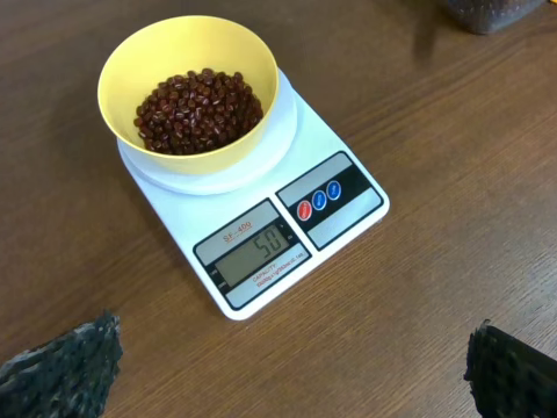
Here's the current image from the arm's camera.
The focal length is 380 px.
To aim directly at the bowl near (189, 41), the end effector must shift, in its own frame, up.
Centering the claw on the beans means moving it 7.4 centimeters left and 1.5 centimeters up.
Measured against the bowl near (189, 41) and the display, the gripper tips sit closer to the display.
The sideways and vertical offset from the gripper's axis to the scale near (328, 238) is 2.2 centimeters right and 7.3 centimeters down.
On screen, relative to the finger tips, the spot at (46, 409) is lower.
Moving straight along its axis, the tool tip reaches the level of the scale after 17.5 centimeters.
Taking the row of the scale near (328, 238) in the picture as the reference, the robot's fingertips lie below it.
